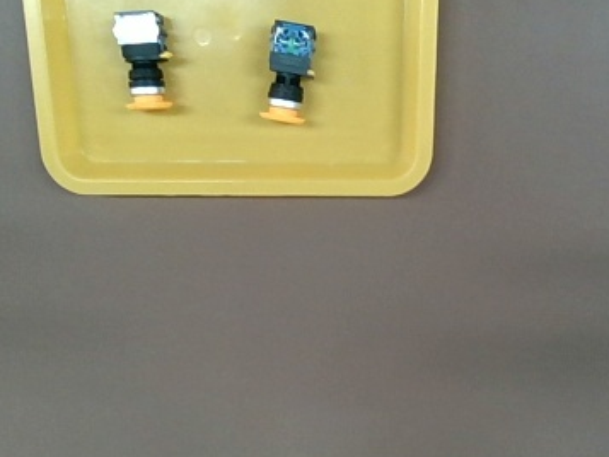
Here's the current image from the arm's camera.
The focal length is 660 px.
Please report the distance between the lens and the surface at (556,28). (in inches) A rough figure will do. 21 in.
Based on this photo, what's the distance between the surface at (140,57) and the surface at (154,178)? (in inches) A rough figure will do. 4 in.
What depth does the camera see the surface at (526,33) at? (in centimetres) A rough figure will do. 55 cm.
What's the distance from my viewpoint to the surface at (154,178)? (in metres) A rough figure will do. 0.58 m.
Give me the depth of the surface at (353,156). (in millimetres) 585 mm.
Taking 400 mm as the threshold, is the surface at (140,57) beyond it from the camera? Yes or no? Yes.
